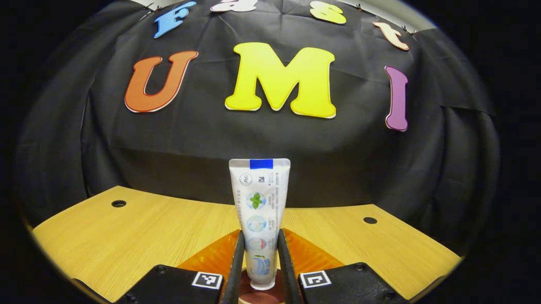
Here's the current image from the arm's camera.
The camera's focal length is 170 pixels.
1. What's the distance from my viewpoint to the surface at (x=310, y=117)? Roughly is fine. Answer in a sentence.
Looking through the camera, the surface at (x=310, y=117) is about 63cm away.
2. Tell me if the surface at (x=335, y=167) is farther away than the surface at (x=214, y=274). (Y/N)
Y
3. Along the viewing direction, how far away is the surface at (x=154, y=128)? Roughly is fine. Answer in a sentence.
Seen from the camera, the surface at (x=154, y=128) lies at a depth of 56cm.
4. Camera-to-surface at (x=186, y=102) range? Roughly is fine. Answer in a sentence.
From the lens, the surface at (x=186, y=102) is about 58cm away.
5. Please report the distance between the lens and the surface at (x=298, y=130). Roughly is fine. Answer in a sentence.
The depth at the surface at (x=298, y=130) is 63cm.
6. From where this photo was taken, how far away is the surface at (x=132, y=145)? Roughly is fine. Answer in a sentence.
Looking through the camera, the surface at (x=132, y=145) is about 55cm away.
